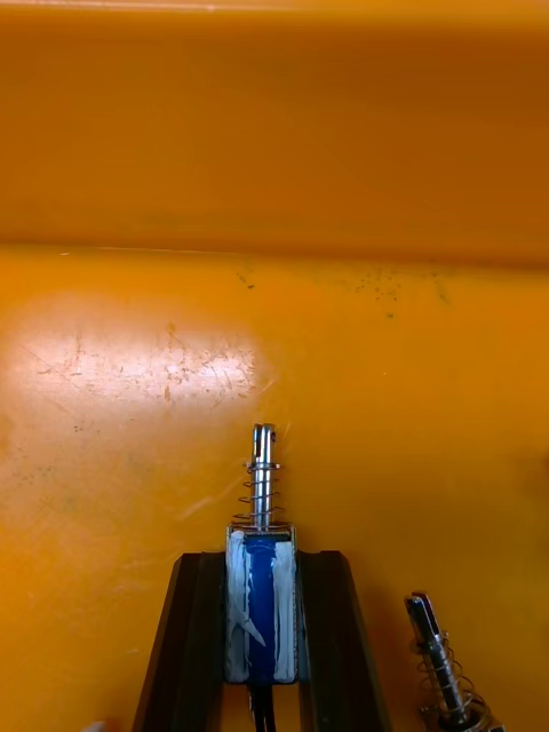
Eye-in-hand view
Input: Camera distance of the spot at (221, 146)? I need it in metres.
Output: approx. 0.087m
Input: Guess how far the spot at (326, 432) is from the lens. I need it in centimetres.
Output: approx. 11.3cm
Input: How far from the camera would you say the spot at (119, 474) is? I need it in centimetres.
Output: approx. 11.1cm
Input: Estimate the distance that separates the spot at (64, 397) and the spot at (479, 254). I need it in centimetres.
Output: approx. 11.5cm
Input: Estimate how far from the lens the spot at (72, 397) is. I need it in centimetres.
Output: approx. 11.6cm
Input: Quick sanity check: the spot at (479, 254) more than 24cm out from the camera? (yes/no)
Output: no
